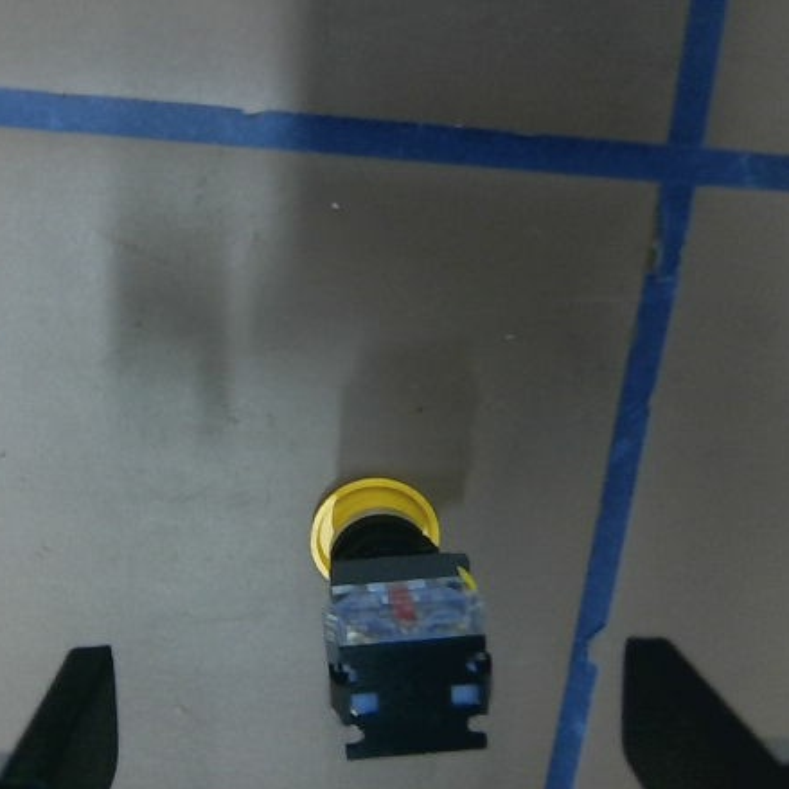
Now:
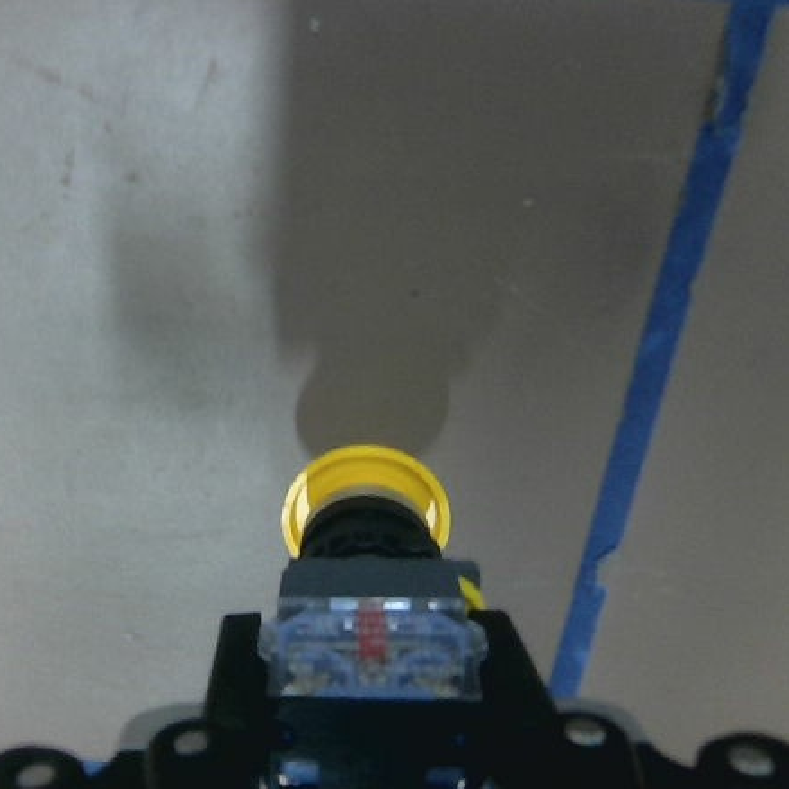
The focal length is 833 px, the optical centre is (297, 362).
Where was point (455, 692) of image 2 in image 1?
moved
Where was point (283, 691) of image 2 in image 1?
moved
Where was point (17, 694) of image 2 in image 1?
out of view
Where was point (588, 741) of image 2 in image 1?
on the gripper
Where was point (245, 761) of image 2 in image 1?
on the gripper
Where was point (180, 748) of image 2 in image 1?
on the gripper
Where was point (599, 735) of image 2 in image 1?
on the gripper
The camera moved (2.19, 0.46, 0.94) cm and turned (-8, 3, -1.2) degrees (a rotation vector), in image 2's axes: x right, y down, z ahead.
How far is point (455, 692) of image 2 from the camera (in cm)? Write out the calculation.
Same point in image 1: it moved, so can't triangulate
Depth ≈ 12.6 cm
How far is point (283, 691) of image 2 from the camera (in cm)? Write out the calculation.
Same point in image 1: it moved, so can't triangulate
Depth ≈ 12.9 cm
